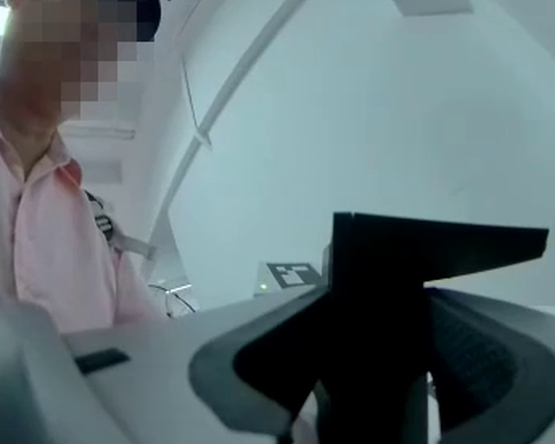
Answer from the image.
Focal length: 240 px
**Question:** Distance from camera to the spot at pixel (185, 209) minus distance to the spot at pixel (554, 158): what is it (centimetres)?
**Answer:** It's 159.9 centimeters farther away.

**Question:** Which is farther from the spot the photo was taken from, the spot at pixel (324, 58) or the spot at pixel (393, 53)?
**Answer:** The spot at pixel (324, 58), by depth.

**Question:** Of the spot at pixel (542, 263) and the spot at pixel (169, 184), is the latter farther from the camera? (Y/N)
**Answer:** Y.

